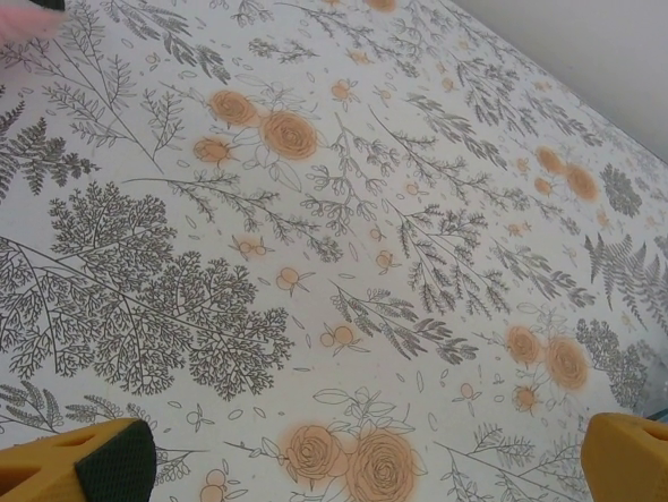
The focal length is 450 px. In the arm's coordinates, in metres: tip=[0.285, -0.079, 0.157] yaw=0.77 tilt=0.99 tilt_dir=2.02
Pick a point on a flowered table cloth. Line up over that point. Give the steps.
Flowered table cloth: pixel (323, 238)
Where the gripper would land: (234, 472)
Error right in the image: about 0.039 m
Error up in the image: about 0.138 m
Image right, in the arm's axes = (cos(yaw), sin(yaw)) = (cos(0.77), sin(0.77)) = (0.718, 0.696)
Image up, in the arm's axes = (-sin(yaw), cos(yaw)) = (-0.696, 0.718)
Move = error right * image right + error up * image up = 0.039 * (0.718, 0.696) + 0.138 * (-0.696, 0.718) = (-0.068, 0.126) m
Target = tip + move = (0.285, -0.079) + (-0.068, 0.126) = (0.217, 0.047) m
Distance to move = sqrt((-0.068)^2 + 0.126^2) = 0.143 m
Lined up before the move (within 0.02 m)? 0.143 >= 0.02, so no
